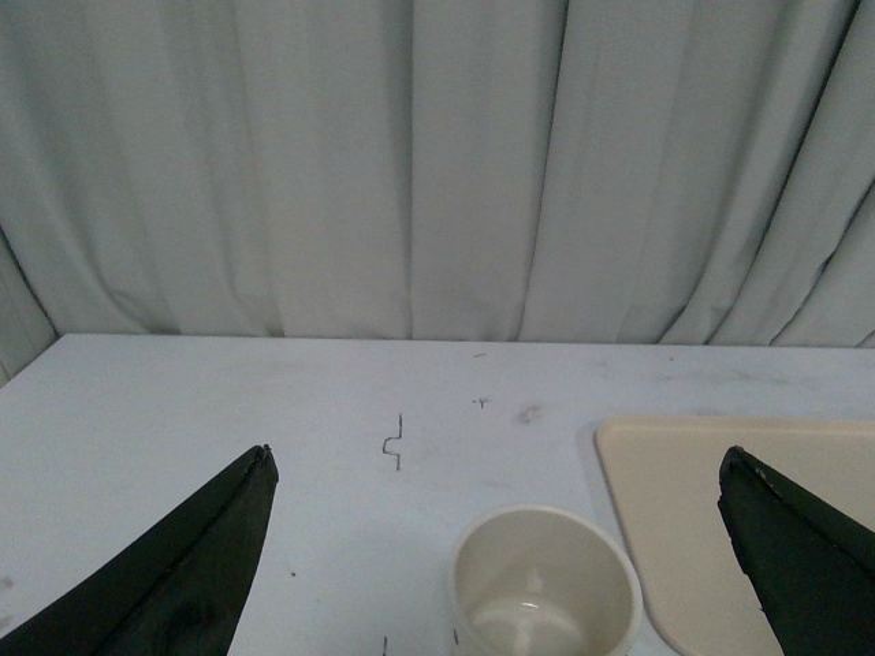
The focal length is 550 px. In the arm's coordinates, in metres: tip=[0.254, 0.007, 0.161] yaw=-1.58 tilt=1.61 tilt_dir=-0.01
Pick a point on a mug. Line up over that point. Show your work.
Mug: at (544, 582)
Where the gripper would land: below the image
Error right in the image ≈ 0.068 m
Error up in the image ≈ 0.152 m
Image right, in the arm's axes = (cos(yaw), sin(yaw)) = (cos(-1.58), sin(-1.58)) = (-0.009, -1.000)
Image up, in the arm's axes = (-sin(yaw), cos(yaw)) = (1.000, -0.009)
Move = error right · image right + error up · image up = 0.068 · (-0.009, -1.000) + 0.152 · (1.000, -0.009) = (0.151, -0.069) m
Target = tip + move = (0.254, 0.007) + (0.151, -0.069) = (0.405, -0.062) m
Length of the move = √(0.151² + (-0.069)²) = 0.166 m
Lined up to begin with (within 0.02 m)? 0.166 ≥ 0.02, so no
